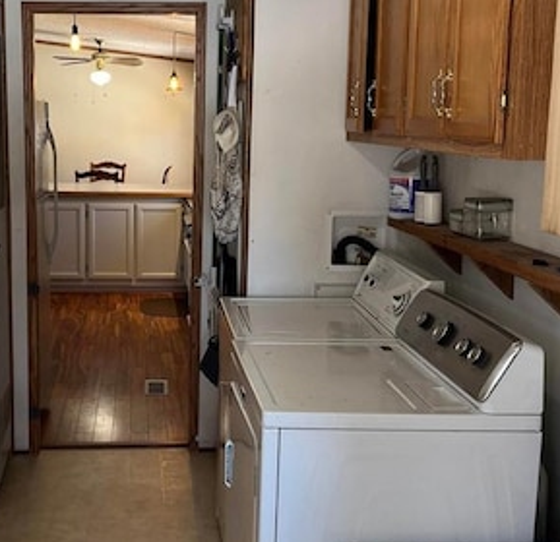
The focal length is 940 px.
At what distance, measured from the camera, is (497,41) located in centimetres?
198

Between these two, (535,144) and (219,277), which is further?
(219,277)

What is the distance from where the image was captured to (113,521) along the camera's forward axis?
12.1 ft

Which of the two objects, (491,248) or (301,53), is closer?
(491,248)

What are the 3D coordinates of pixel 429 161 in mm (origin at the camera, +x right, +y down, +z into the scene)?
(543, -397, 3392)

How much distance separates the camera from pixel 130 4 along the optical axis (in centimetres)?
413

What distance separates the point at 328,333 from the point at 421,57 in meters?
0.90

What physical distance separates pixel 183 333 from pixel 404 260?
3.54 m

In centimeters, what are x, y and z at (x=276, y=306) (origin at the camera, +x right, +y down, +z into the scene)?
(-1, 13, 335)

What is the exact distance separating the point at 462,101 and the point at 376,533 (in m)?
1.02

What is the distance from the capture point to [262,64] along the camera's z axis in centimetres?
347

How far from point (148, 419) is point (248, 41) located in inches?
87.0

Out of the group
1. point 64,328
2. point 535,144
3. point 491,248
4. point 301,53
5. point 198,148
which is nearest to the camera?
point 535,144

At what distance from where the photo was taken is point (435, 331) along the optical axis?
258cm

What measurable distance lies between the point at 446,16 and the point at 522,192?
0.56 m

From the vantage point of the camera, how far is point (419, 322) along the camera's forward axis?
8.96 feet

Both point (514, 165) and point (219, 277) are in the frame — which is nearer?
point (514, 165)

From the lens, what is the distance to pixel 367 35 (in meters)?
3.17

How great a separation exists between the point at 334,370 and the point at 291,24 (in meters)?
1.54

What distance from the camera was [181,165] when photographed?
30.4ft

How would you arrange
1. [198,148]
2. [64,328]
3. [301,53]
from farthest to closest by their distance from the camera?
[64,328] > [198,148] > [301,53]

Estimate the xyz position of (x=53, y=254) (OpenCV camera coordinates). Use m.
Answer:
(-1.94, -0.14, 8.27)

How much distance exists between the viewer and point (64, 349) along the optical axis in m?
6.30
